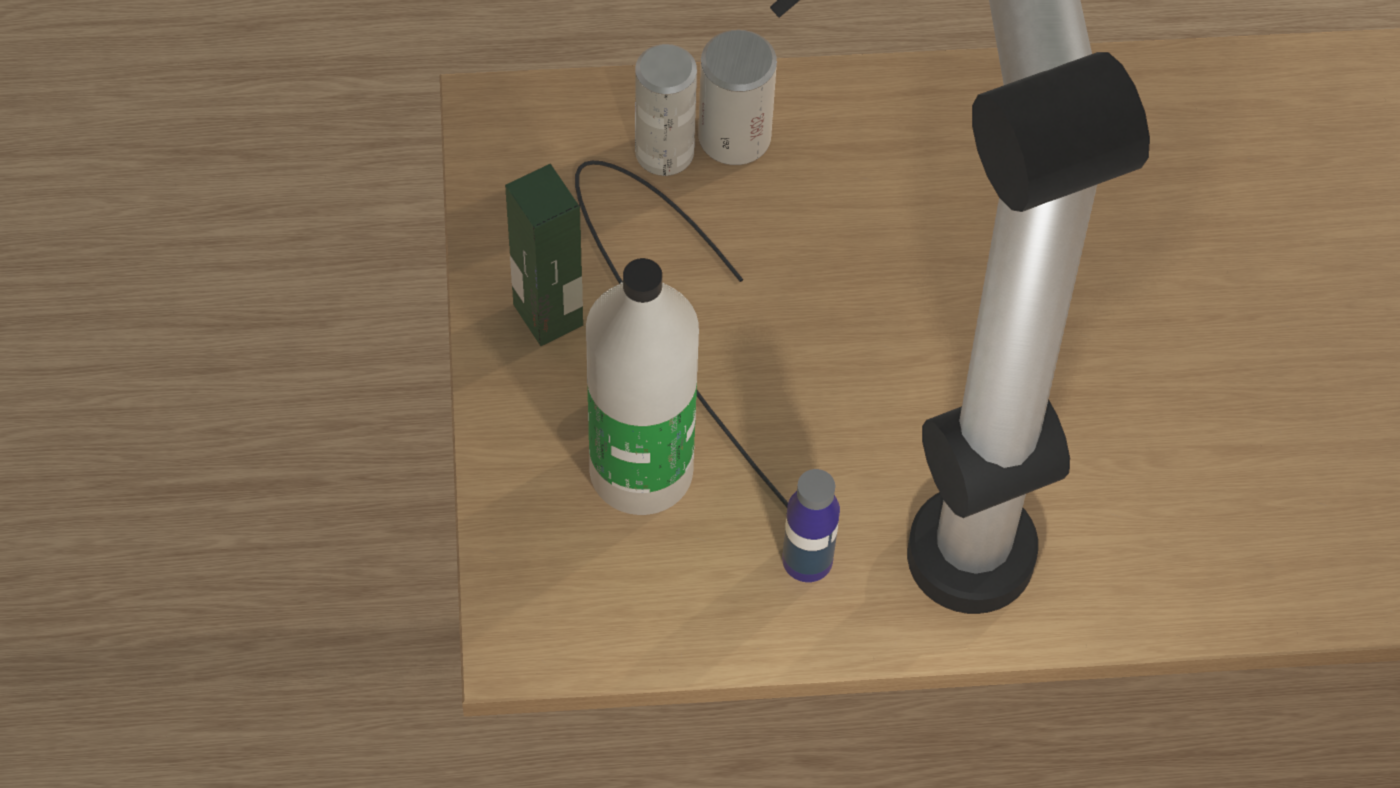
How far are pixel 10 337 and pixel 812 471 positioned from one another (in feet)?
4.08

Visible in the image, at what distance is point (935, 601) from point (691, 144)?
481mm

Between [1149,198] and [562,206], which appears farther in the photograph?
[1149,198]

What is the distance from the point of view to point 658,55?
2495 mm

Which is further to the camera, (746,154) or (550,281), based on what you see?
(746,154)

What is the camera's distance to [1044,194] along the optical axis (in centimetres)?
185.9

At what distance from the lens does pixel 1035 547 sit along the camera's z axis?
2.38 m

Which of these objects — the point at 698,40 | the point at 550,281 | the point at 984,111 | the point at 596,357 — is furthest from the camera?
the point at 698,40

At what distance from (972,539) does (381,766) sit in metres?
0.88

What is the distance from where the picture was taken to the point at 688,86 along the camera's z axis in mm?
2485

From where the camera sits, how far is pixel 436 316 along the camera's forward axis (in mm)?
3220

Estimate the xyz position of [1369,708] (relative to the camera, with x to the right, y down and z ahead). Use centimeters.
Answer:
(69.8, 32.8, 301.0)

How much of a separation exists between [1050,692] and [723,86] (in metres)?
0.84

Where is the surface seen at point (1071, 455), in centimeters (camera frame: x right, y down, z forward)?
(31.7, 5.2, 246.3)

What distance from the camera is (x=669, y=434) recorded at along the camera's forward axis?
2.32 meters

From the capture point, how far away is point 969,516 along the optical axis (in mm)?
2286

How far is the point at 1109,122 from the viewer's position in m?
1.85
